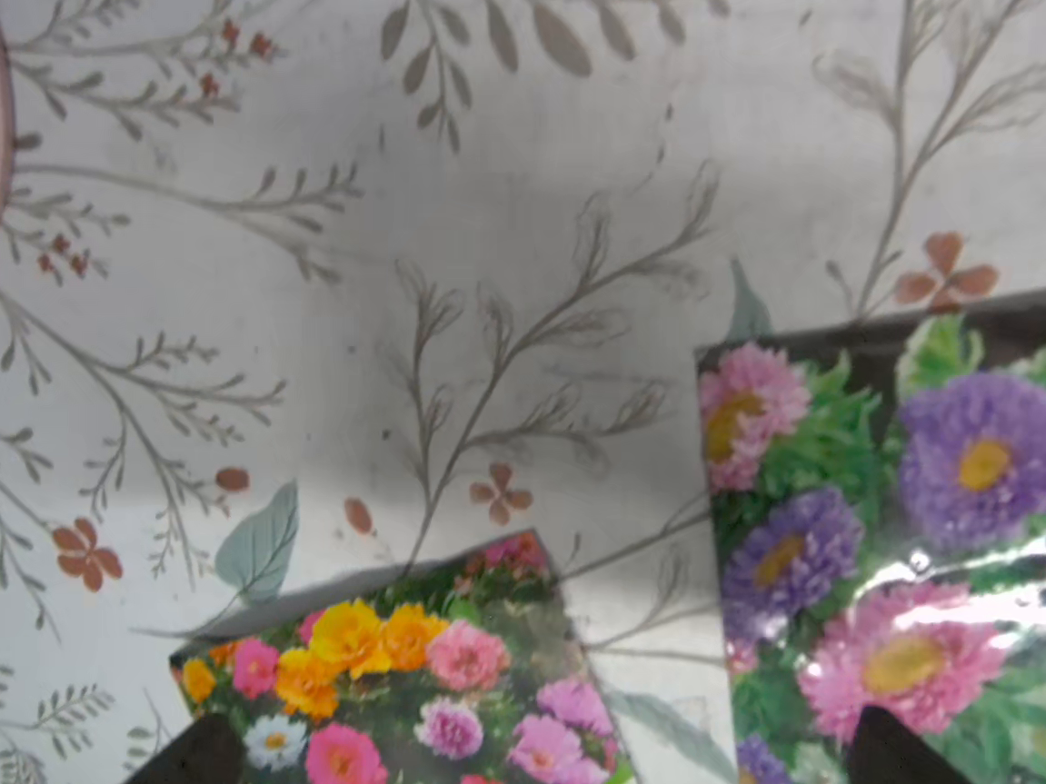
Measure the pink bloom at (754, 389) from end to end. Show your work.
True span ≈ 2.0 cm
Opposite edges: (750, 344), (761, 461)
Span in pixels = √((761 − 750)² + (461 − 344)²) = 118 px
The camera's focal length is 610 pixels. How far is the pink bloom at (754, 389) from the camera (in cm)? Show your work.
Distance from the camera = focal length × true span ÷ span in pixels = 610 × 2.0 ÷ 118 = 10.3 cm
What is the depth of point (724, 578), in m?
0.120
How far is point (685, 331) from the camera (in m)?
0.112
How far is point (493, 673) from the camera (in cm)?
13.1
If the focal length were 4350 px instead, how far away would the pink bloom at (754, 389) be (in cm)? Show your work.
Distance from the camera = focal length × true span ÷ span in pixels = 4350 × 2.0 ÷ 118 = 73.7 cm
